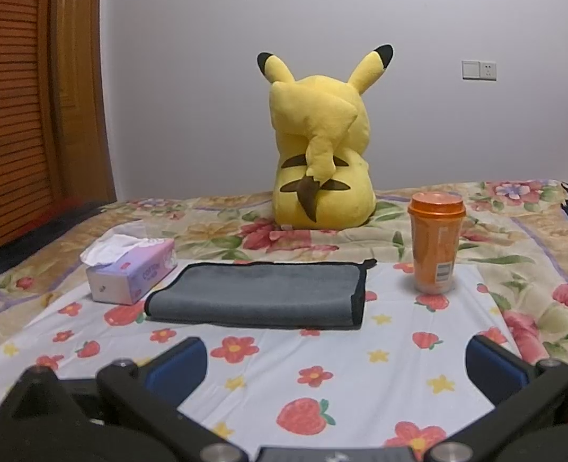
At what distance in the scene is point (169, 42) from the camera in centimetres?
176.7

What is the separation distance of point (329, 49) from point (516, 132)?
3.103 ft

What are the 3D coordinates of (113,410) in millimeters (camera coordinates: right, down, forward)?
(-41, 41, 79)

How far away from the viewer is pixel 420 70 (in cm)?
157.5

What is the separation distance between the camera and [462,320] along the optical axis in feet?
1.422

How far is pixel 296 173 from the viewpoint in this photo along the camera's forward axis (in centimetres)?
83.8

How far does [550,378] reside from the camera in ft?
0.227

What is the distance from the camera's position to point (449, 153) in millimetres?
1660

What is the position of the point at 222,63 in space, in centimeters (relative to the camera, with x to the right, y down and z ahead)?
(-31.4, -79.9, 175.2)

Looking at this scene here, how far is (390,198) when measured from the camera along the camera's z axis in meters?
1.009

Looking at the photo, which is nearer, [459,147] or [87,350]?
[87,350]

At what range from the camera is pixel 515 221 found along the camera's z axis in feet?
2.600

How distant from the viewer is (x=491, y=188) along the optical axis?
989mm

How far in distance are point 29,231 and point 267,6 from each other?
4.600ft

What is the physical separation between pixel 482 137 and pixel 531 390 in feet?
5.949

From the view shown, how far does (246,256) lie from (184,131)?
133.5cm

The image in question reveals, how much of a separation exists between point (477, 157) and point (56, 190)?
1.692 metres

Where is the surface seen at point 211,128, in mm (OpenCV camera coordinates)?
(-366, -500, 1866)

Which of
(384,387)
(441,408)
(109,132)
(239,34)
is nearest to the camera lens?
(441,408)

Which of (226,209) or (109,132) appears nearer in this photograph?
(226,209)

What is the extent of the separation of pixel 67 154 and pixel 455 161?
5.160ft

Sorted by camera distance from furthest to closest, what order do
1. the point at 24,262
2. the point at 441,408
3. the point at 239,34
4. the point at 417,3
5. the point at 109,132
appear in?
the point at 109,132 → the point at 239,34 → the point at 417,3 → the point at 24,262 → the point at 441,408

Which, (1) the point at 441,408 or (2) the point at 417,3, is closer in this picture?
(1) the point at 441,408
